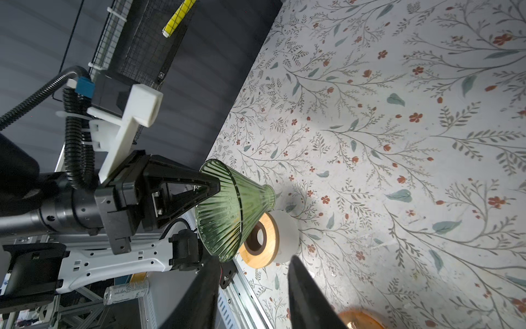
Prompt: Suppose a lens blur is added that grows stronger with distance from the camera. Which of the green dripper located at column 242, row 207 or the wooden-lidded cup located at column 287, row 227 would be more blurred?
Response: the wooden-lidded cup

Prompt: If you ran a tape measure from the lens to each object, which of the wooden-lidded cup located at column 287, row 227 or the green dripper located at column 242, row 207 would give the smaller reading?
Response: the green dripper

